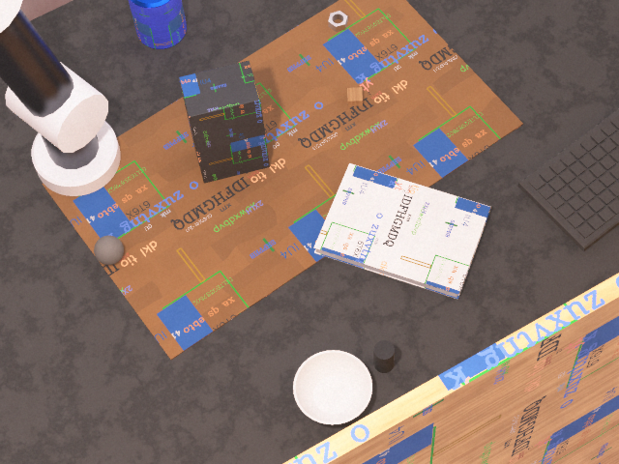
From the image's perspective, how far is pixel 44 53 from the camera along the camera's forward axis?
1698mm

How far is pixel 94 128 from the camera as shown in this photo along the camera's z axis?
6.082 ft

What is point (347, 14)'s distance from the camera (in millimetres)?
2069

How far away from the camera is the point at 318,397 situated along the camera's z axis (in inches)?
70.67

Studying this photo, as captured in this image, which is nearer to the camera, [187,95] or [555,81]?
[187,95]

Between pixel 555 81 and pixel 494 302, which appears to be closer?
pixel 494 302

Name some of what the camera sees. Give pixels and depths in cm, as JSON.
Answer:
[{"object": "ball", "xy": [108, 249], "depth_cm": 186.5}, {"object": "box", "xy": [225, 121], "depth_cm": 182.4}]

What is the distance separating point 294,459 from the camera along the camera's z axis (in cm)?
123.6

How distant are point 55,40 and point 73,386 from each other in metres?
0.550

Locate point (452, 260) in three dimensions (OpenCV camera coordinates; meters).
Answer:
(0.189, 0.038, 1.860)

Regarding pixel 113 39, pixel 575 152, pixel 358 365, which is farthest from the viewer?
pixel 113 39

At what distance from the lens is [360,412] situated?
69.05 inches

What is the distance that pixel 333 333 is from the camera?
6.035ft

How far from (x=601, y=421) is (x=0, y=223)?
0.851m

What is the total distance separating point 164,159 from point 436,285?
0.426 metres

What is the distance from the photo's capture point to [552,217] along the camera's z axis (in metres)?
1.893

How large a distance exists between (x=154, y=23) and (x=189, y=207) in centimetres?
27.6

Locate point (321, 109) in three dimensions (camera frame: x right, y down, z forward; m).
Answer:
(0.017, -0.174, 1.995)
